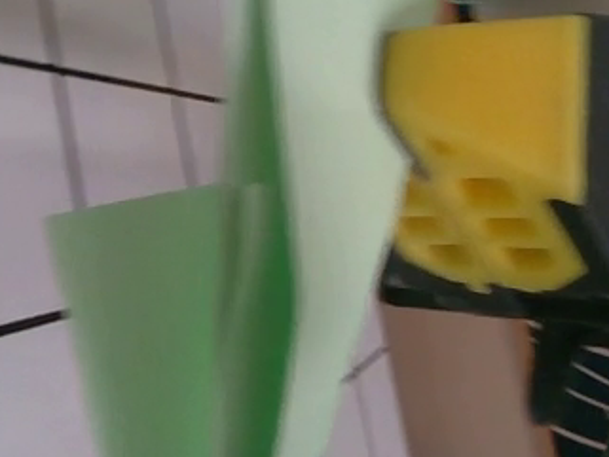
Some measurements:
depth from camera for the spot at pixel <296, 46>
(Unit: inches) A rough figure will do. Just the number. 4
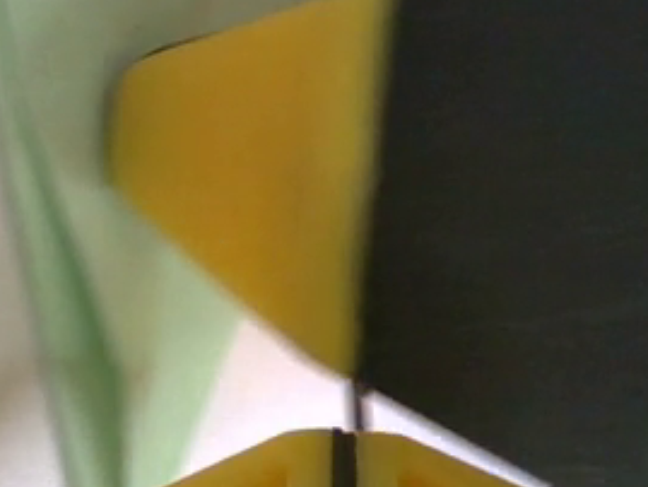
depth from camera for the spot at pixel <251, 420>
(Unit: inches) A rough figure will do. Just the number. 5
